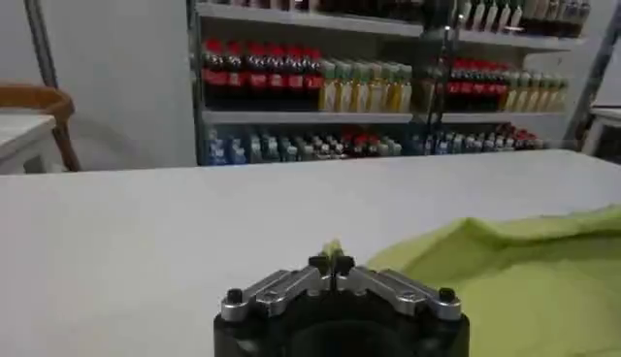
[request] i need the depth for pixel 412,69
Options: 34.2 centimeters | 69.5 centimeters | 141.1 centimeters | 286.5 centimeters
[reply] 141.1 centimeters
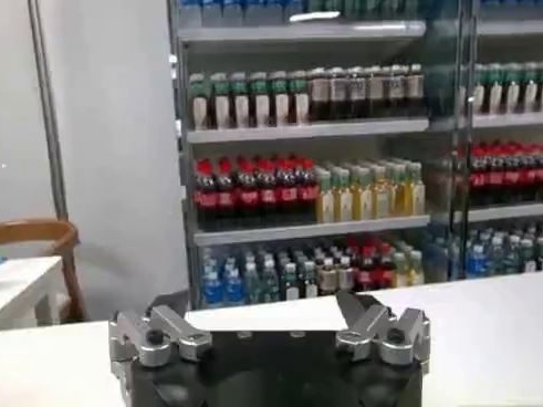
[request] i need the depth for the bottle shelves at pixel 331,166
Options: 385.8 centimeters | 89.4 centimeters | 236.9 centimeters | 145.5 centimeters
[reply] 145.5 centimeters
